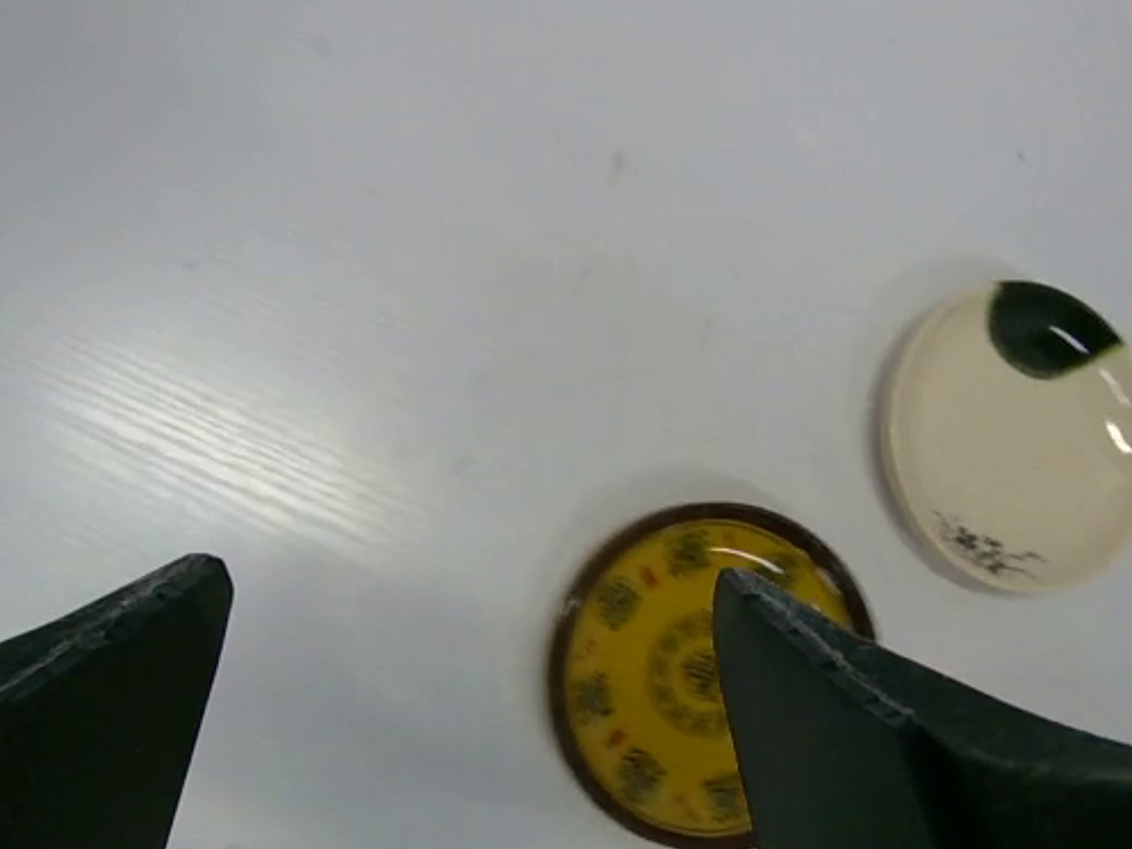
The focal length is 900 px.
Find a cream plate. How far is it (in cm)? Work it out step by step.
Location: (1019, 429)
Endpoints: (966, 296), (1075, 581)
Span in pixels = √((1075 - 966)² + (581 - 296)²) = 305 px
Actual span ≈ 15.1 cm
Distance = focal length · actual span / span in pixels = 900 · 15.1 / 305 = 44.6 cm
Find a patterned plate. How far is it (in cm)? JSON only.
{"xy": [641, 724], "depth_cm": 39.3}
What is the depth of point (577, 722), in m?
0.39
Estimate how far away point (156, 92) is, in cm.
37.3
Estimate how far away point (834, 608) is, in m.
0.41
